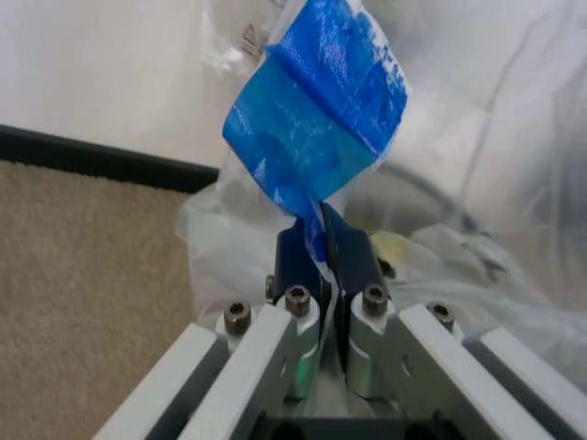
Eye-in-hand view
Query: How far away from the viewer does the surface at column 125, row 146 sit? Reply in plain English.
Result: That's 47.6 centimeters.
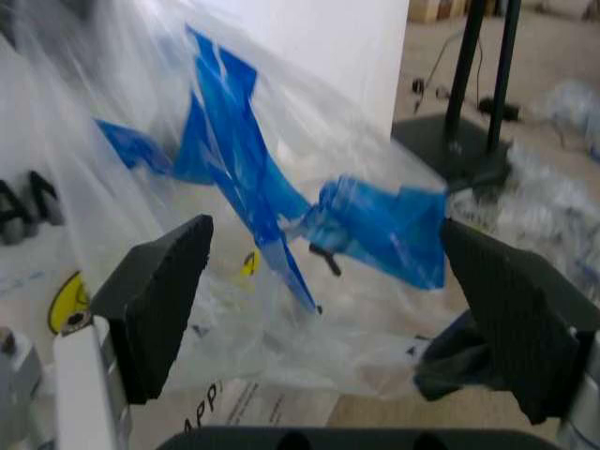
Query: How far away from the viewer does the surface at column 73, row 60 sit? Reply in plain English.
Result: That's 22.3 centimeters.
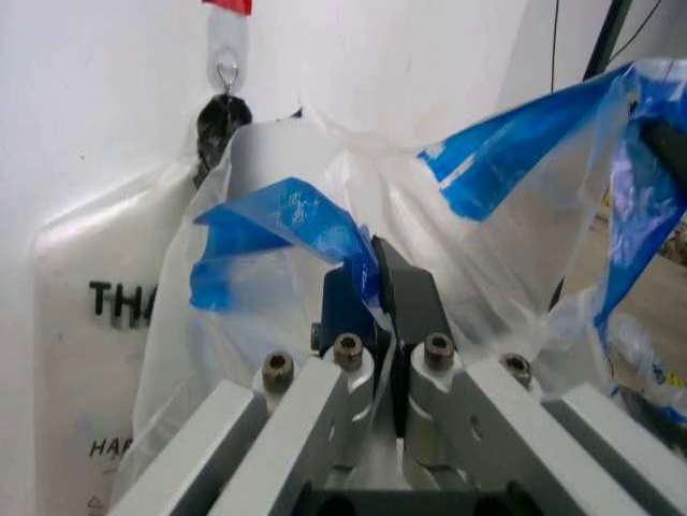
Query: How far away from the viewer does the surface at column 150, row 171 sit? Reply in plain English.
Result: That's 36.4 centimeters.
